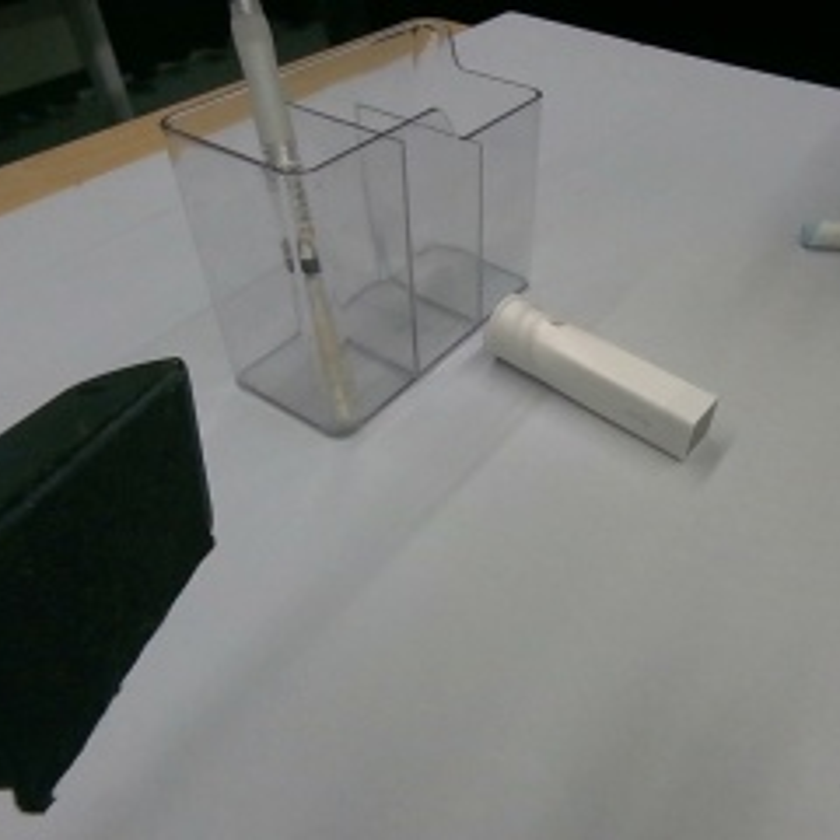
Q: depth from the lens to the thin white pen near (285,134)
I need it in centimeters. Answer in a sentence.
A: The thin white pen near (285,134) has a depth from the camera of 24.7 centimeters.
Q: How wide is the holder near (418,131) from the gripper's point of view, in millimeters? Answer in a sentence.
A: The span of the holder near (418,131) from edge to edge is 132 millimeters.
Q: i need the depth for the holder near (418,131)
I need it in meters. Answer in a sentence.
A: Along the camera's viewing axis, the holder near (418,131) is 0.234 meters out.
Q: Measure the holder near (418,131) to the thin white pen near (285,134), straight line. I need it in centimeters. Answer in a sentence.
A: A string stretched from the holder near (418,131) to the thin white pen near (285,134) would measure 4.7 centimeters.
